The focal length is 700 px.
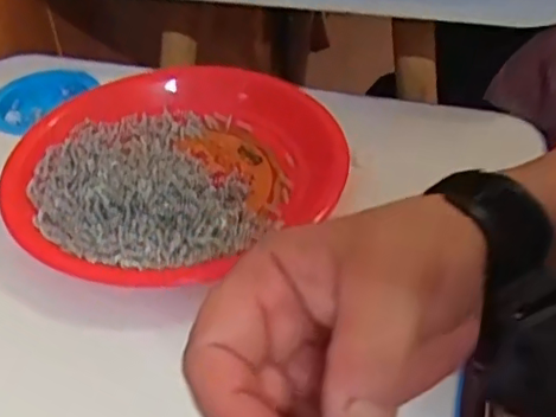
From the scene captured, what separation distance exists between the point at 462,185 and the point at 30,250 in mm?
272

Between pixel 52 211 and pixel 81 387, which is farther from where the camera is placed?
pixel 52 211

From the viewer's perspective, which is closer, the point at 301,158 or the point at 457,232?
the point at 457,232

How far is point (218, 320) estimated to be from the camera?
0.681 ft

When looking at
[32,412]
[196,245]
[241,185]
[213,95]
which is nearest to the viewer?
[32,412]

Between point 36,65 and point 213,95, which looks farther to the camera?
point 36,65

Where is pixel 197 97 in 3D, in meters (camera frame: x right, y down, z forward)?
(-0.062, -0.086, 0.541)

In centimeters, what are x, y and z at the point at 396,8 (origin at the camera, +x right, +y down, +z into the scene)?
(9.4, -15.8, 55.2)

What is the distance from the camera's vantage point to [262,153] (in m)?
0.511

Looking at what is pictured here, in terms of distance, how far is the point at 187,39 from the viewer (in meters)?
0.690

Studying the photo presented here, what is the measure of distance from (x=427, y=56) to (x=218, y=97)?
223 millimetres

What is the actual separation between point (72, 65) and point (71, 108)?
0.085 m

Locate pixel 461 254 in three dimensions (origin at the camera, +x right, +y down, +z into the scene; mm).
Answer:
(60, 15, 229)

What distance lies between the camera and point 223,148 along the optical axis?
0.516 m

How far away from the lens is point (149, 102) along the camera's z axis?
558mm

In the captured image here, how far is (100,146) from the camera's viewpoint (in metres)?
0.513

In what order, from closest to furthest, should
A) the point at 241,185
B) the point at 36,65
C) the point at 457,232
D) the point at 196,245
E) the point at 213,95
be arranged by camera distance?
the point at 457,232, the point at 196,245, the point at 241,185, the point at 213,95, the point at 36,65

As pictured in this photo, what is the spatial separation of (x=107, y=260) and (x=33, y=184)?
0.344 ft

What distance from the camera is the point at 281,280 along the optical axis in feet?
0.709

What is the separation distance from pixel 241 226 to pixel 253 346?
0.236m

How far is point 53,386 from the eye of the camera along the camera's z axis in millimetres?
364

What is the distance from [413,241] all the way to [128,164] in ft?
1.032

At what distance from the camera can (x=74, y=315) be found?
39.1cm
